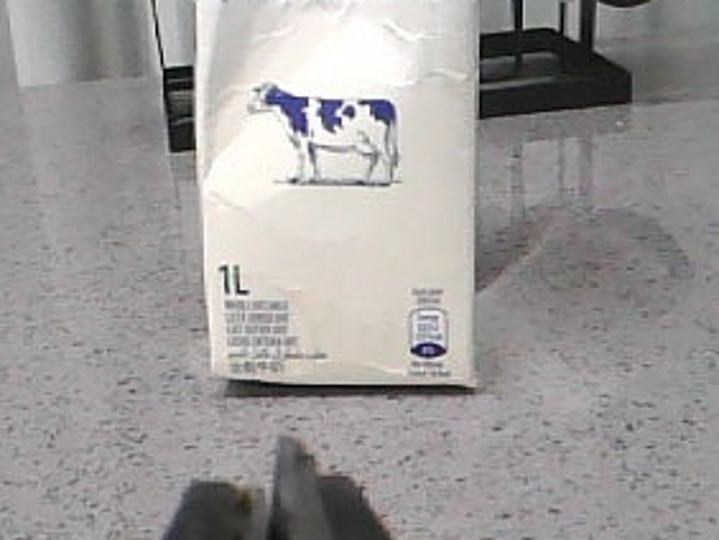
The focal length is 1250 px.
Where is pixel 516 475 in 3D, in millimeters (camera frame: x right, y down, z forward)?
(38, 49, 305)

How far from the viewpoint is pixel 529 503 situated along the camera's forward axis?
0.294m

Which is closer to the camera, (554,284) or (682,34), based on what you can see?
(554,284)

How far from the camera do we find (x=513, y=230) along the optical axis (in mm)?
466

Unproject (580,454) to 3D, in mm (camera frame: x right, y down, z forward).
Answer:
(54, 45, 313)

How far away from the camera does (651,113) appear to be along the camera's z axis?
600 mm

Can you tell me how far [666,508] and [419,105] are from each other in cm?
11.2

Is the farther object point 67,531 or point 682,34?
point 682,34

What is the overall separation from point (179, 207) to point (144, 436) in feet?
0.647

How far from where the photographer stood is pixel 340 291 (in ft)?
1.100

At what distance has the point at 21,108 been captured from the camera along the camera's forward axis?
69.7cm

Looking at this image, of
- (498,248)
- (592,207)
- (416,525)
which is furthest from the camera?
(592,207)

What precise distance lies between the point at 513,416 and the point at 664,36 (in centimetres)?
47.7

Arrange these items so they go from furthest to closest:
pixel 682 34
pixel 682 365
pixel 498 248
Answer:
pixel 682 34
pixel 498 248
pixel 682 365

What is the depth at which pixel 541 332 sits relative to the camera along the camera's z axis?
0.382 m

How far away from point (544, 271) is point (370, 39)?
5.63 inches

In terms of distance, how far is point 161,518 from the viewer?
0.965 feet

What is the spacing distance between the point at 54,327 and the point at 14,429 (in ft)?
0.227

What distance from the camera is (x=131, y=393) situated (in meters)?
0.356

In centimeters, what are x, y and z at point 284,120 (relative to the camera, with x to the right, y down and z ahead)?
(-1.9, -3.8, 32.1)

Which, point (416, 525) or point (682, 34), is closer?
point (416, 525)

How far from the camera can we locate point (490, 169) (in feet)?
1.760
